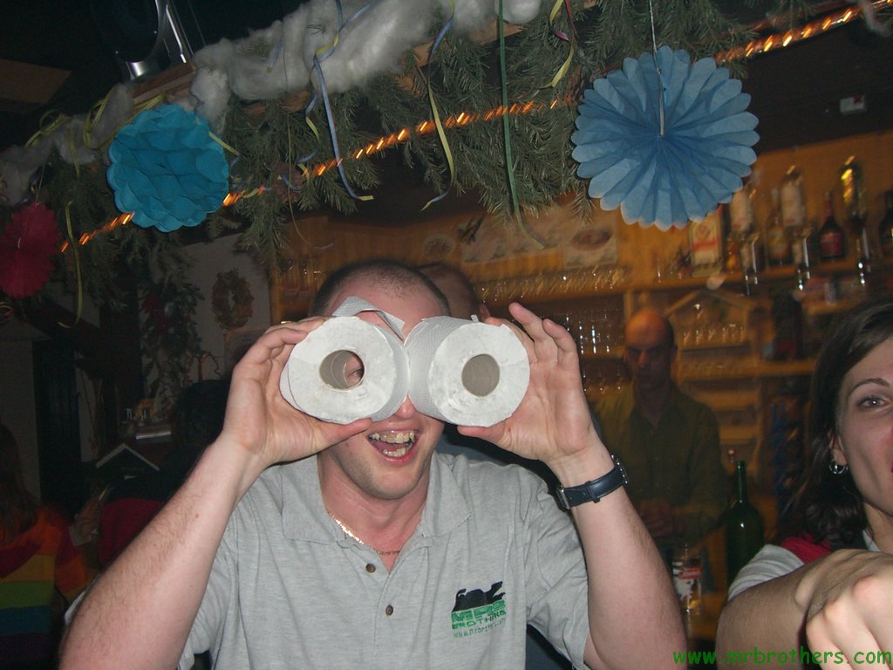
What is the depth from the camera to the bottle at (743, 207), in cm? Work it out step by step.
Edge pixels: (740, 189), (744, 236)
Actual span parallel to the image plane ≈ 16.9 cm
Apparent span = √((744 - 740)² + (236 - 189)²) = 47 px
Focal length ≈ 980 px
Distance from the camera = focal length · actual span / apparent span = 980 · 16.9 / 47 = 352.4 cm
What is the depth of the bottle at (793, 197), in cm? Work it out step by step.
Edge pixels: (790, 167), (796, 228)
Actual span parallel to the image plane ≈ 21.4 cm
Apparent span = √((796 - 790)² + (228 - 167)²) = 61 px
Distance from the camera = focal length · actual span / apparent span = 980 · 21.4 / 61 = 343.8 cm
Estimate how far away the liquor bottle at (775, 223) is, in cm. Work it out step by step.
Edge pixels: (775, 188), (779, 266)
Actual span parallel to the image plane ≈ 28.3 cm
Apparent span = √((779 - 775)² + (266 - 188)²) = 78 px
Distance from the camera = focal length · actual span / apparent span = 980 · 28.3 / 78 = 355.6 cm
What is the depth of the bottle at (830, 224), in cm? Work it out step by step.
Edge pixels: (828, 193), (835, 260)
Actual span parallel to the image plane ≈ 23.8 cm
Apparent span = √((835 - 828)² + (260 - 193)²) = 67 px
Distance from the camera = focal length · actual span / apparent span = 980 · 23.8 / 67 = 348.1 cm
